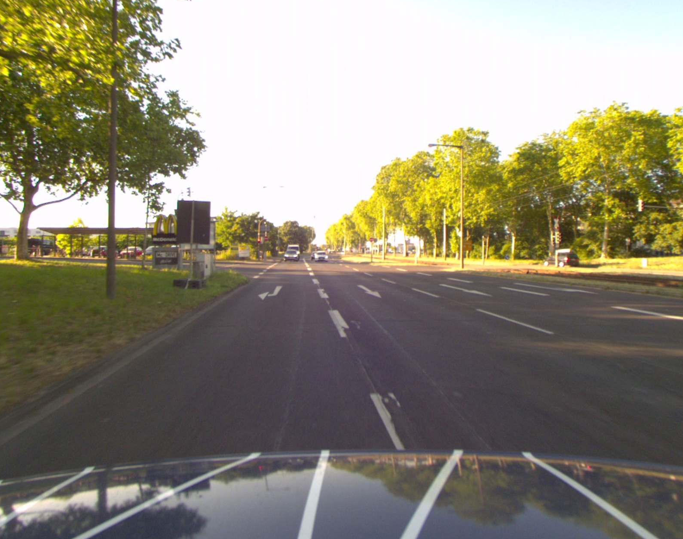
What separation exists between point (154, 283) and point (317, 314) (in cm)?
751

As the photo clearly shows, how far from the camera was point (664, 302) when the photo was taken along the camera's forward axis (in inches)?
522

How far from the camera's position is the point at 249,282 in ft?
67.3

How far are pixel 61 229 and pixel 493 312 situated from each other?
154 ft

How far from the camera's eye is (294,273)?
27.2m

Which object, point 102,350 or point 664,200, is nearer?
point 102,350

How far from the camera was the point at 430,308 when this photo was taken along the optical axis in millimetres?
11859

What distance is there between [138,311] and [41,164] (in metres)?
15.2

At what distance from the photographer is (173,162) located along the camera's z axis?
1859 cm

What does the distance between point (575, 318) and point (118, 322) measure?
10745mm

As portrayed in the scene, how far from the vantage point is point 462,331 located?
852 centimetres

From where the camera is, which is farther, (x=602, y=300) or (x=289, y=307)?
(x=602, y=300)

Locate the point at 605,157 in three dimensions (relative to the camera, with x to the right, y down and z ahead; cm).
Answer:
(3320, -1427, 5073)

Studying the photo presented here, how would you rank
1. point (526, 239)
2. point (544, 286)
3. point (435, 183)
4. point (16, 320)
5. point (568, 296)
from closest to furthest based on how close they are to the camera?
point (16, 320) → point (568, 296) → point (544, 286) → point (435, 183) → point (526, 239)

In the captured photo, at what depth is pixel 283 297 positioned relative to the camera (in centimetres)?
1419

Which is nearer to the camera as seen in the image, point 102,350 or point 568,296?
point 102,350

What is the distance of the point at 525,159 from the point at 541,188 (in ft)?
15.9

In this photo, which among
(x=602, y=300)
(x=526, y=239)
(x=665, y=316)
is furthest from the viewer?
(x=526, y=239)

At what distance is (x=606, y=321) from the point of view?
9888 mm

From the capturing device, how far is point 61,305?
28.3ft

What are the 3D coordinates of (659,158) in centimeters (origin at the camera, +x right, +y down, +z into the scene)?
(4089, -1444, 5203)

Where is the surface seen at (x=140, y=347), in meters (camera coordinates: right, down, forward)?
(-3.39, 1.31, 6.51)

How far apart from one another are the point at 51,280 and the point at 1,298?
4.29 metres
